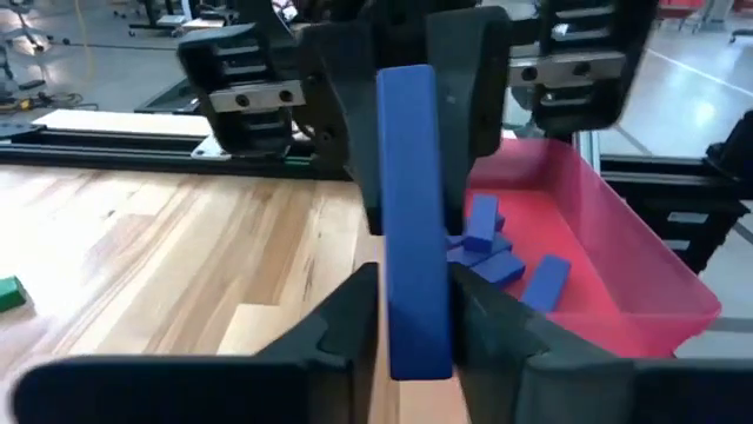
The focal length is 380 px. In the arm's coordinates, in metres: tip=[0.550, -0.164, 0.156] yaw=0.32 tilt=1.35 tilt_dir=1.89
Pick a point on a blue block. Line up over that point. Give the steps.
Blue block: at (414, 224)
Where the gripper would land: (414, 281)
Gap right in the image: about -0.002 m
Gap up in the image: about -0.009 m (measured in the arm's xy plane; from this camera angle, the point appears above the landing spot)
Image right, in the arm's axes = (cos(yaw), sin(yaw)) = (cos(0.32), sin(0.32)) = (0.949, 0.315)
Image up, in the arm's axes = (-sin(yaw), cos(yaw)) = (-0.315, 0.949)
Move = gap right * image right + gap up * image up = -0.002 * (0.949, 0.315) + (-0.009) * (-0.315, 0.949) = (0.001, -0.009) m
Target = tip + move = (0.550, -0.164) + (0.001, -0.009) = (0.551, -0.173) m
Distance to move = sqrt(0.001^2 + (-0.009)^2) = 0.009 m
Already lined up (within 0.02 m)? 0.009 < 0.02, so yes
